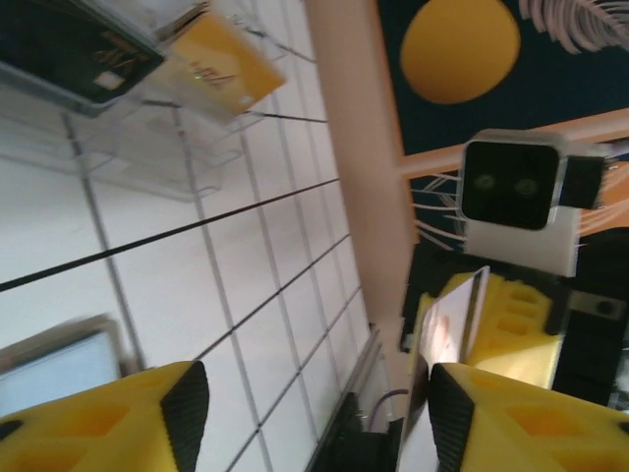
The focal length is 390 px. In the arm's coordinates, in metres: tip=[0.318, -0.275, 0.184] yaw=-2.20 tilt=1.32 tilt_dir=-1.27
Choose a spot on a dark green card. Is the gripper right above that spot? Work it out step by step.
Dark green card: at (69, 49)
Spot straight below the gripper: left of the image
Error right in the image ~ -0.024 m, ignoring height (the point only appears right of the landing spot because of the viewpoint)
Error up in the image ~ 0.141 m
Image right, in the arm's axes = (cos(yaw), sin(yaw)) = (cos(-2.20), sin(-2.20)) = (-0.589, -0.808)
Image up, in the arm's axes = (-sin(yaw), cos(yaw)) = (0.808, -0.589)
Move = error right * image right + error up * image up = -0.024 * (-0.589, -0.808) + 0.141 * (0.808, -0.589) = (0.128, -0.064) m
Goal = tip + move = (0.318, -0.275) + (0.128, -0.064) = (0.446, -0.339) m
Distance to move = sqrt(0.128**2 + (-0.064)**2) = 0.143 m
Lined up (within 0.02 m)? 0.143 >= 0.02, so no
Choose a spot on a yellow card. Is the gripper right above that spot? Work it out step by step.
Yellow card: at (221, 64)
Spot straight below the gripper: left of the image
Error right in the image ~ 0.043 m
Error up in the image ~ 0.189 m
Image right, in the arm's axes = (cos(yaw), sin(yaw)) = (cos(-2.20), sin(-2.20)) = (-0.589, -0.808)
Image up, in the arm's axes = (-sin(yaw), cos(yaw)) = (0.808, -0.589)
Move = error right * image right + error up * image up = 0.043 * (-0.589, -0.808) + 0.189 * (0.808, -0.589) = (0.127, -0.146) m
Goal = tip + move = (0.318, -0.275) + (0.127, -0.146) = (0.445, -0.421) m
Distance to move = sqrt(0.127**2 + (-0.146)**2) = 0.194 m
Lined up (within 0.02 m)? 0.194 >= 0.02, so no
